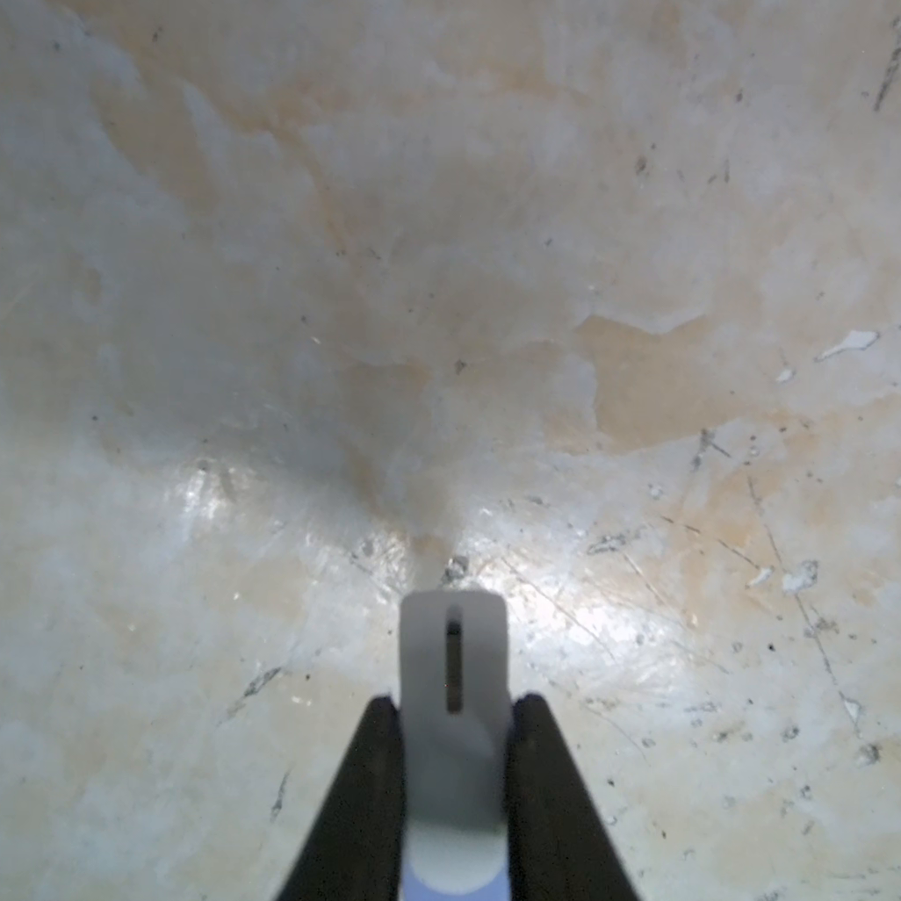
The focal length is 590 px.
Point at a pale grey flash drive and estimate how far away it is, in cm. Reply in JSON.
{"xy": [455, 680], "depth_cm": 8.4}
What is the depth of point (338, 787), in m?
0.07
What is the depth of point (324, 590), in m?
0.14
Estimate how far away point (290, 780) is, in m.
0.15
